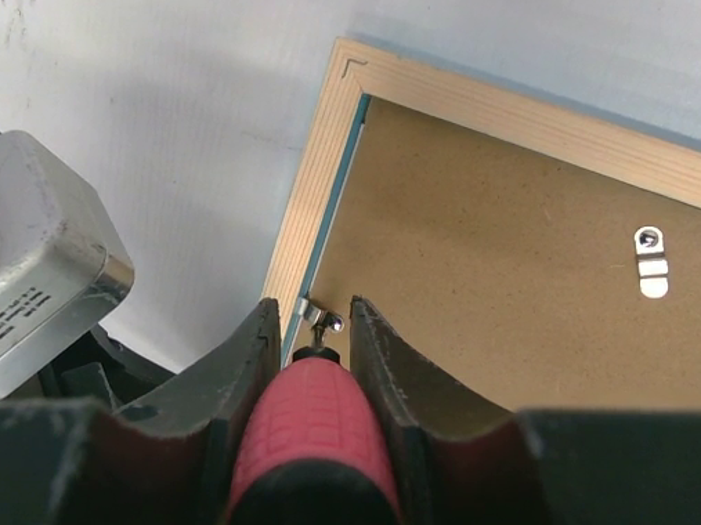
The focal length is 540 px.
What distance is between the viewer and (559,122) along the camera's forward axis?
0.164 meters

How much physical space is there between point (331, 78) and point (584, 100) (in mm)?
83

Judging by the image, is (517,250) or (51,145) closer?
(517,250)

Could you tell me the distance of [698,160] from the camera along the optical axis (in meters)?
0.156

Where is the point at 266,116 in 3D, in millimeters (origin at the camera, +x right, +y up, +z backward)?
(-34, 58, -213)

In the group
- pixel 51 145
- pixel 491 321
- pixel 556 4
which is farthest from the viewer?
pixel 51 145

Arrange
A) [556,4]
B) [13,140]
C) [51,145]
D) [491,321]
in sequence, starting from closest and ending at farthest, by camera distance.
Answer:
[13,140] < [556,4] < [491,321] < [51,145]

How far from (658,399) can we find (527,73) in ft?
0.385

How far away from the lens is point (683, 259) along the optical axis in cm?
17.2

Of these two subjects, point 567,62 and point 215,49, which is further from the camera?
point 215,49

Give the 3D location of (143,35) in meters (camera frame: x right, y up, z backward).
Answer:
(-0.088, 0.097, -0.221)

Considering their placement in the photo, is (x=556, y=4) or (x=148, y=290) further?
(x=148, y=290)

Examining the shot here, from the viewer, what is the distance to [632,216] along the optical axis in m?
0.173

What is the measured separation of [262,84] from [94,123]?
0.293 feet

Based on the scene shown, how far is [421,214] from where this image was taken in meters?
0.195

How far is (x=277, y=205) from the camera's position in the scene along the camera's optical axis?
0.726 ft

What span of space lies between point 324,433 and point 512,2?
0.516 feet

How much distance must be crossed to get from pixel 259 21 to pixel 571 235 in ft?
0.455

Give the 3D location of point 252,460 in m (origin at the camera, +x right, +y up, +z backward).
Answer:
(-0.013, -0.027, -0.073)

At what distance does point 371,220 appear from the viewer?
0.201m

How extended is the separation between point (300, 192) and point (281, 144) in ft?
0.094

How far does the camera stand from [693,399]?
0.600 feet

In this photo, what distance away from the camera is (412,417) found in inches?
2.85
